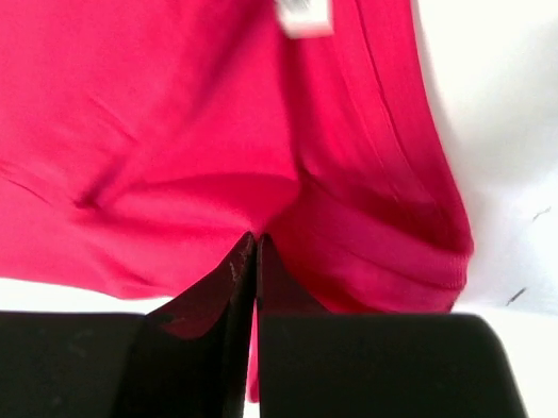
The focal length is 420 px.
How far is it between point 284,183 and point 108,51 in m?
0.101

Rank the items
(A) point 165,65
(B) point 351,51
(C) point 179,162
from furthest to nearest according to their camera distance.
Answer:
1. (C) point 179,162
2. (A) point 165,65
3. (B) point 351,51

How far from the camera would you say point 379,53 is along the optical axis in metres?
0.142

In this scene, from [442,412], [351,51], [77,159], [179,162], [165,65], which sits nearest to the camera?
[442,412]

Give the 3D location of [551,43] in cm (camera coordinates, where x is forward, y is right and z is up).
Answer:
(12.4, 8.2, 5.0)

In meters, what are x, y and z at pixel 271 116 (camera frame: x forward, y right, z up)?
(0.165, -0.003, 0.037)

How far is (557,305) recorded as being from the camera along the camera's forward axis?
160mm

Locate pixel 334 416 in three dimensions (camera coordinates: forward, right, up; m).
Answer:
(0.030, 0.004, -0.015)

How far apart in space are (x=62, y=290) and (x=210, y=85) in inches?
8.09

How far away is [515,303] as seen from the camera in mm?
167

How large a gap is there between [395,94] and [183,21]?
8.7 cm

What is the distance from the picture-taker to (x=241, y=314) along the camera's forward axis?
0.270 feet

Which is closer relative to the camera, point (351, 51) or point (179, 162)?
point (351, 51)

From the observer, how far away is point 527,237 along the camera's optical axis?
0.153 m

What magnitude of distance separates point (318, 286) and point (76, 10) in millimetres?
165

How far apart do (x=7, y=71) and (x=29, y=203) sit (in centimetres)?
8.2

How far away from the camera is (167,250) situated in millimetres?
217

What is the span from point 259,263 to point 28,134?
0.188 meters

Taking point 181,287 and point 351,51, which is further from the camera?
point 181,287

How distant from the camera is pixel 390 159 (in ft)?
0.511

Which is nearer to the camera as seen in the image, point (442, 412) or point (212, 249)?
point (442, 412)

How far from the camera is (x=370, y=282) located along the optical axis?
0.182m

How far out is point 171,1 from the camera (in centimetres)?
16.0
